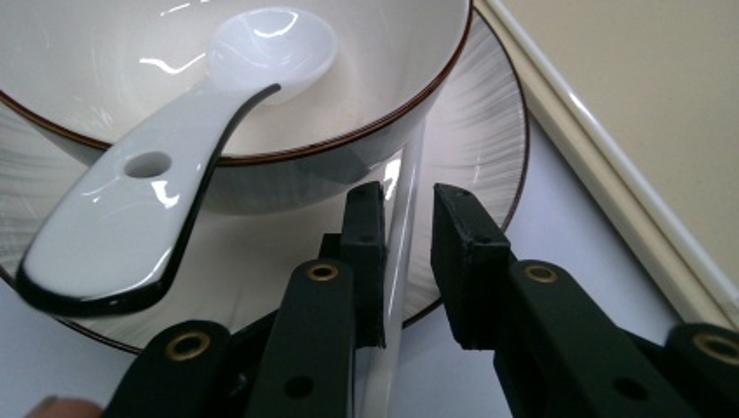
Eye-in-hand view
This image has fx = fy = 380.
Q: Camera-to-point (398, 394) range? Reply in plain English.
A: Roughly 128 mm from the viewpoint.
Q: Camera-to-point (649, 298) range? Reply in plain English.
A: Roughly 152 mm from the viewpoint.
Q: Camera-to-point (234, 161) range? Reply in plain English.
A: Roughly 70 mm from the viewpoint.
Q: Camera-to-point (16, 314) range? Reply in plain English.
A: Roughly 118 mm from the viewpoint.
Q: Camera-to-point (617, 216) range? Reply in plain English.
A: Roughly 159 mm from the viewpoint.
Q: Camera-to-point (164, 84) range? Reply in plain English.
A: Roughly 150 mm from the viewpoint.
Q: What's the range from the camera to point (293, 171)? Reply in plain English.
A: It's roughly 78 mm from the lens.
Q: dist point (617, 216) to point (16, 314)? Reply in plain English.
A: Just about 222 mm.
